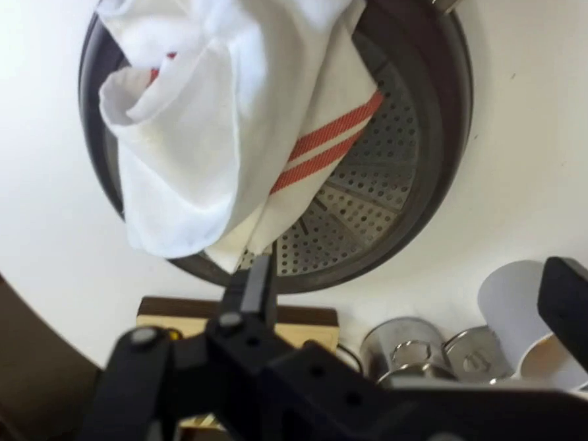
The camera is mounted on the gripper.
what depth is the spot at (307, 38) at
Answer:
28.8cm
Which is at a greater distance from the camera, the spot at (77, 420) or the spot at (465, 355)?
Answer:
the spot at (77, 420)
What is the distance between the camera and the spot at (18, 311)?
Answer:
152.2cm
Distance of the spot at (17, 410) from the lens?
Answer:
172.1cm
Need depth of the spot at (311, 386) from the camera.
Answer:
8.8cm
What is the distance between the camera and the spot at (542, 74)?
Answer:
38.5cm
